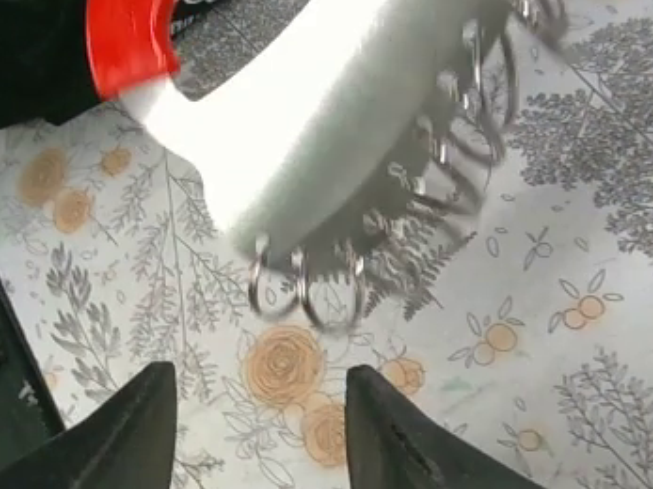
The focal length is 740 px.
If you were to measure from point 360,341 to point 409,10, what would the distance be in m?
0.208

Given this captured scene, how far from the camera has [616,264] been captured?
11.94 inches

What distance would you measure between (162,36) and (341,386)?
0.203 m

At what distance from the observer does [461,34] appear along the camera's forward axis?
0.143m

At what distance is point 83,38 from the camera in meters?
0.425

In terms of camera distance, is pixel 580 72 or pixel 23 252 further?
pixel 23 252

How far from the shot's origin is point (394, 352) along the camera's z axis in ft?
1.053

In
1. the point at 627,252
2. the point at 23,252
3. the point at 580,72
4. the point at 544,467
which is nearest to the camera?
the point at 544,467

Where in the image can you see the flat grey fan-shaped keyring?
[369,76]

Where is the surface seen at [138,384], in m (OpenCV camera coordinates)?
(-0.033, 0.024, 0.125)

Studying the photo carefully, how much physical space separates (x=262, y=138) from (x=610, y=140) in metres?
0.222

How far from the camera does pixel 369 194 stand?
156 millimetres

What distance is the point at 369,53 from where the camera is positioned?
140 mm

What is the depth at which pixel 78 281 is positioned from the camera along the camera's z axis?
0.403 metres

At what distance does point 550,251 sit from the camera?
1.033 ft

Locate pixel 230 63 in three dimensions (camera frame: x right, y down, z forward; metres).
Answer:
(-0.056, -0.103, 0.425)

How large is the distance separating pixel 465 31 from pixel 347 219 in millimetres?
44

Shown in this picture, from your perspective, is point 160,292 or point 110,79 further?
point 160,292
